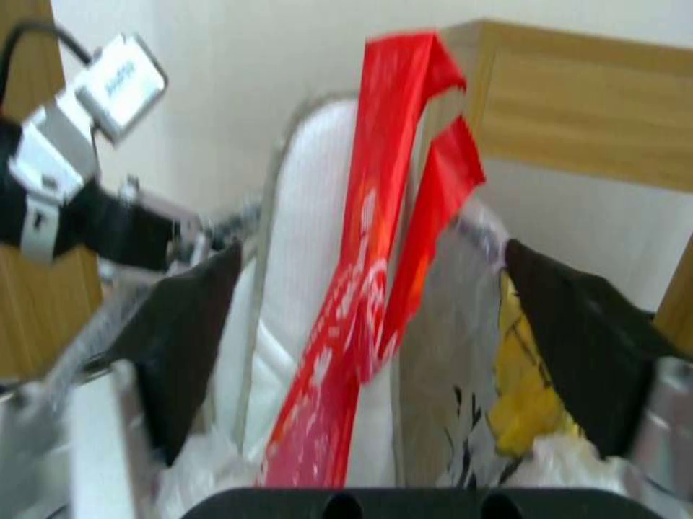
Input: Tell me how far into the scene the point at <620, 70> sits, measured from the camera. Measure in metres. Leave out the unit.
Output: 0.303
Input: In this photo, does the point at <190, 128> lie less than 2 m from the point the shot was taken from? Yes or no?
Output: Yes.
